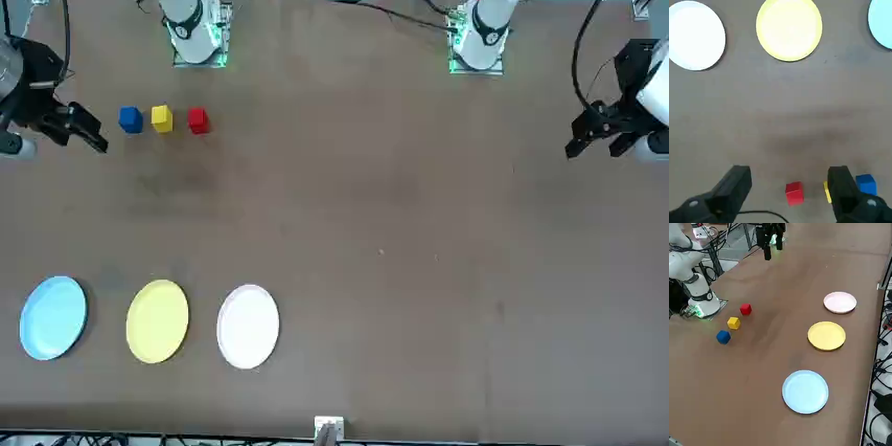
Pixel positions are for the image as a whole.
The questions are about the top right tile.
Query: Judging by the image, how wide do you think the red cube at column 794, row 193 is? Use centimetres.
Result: 5 centimetres.
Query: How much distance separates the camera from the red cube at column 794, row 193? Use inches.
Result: 22 inches.
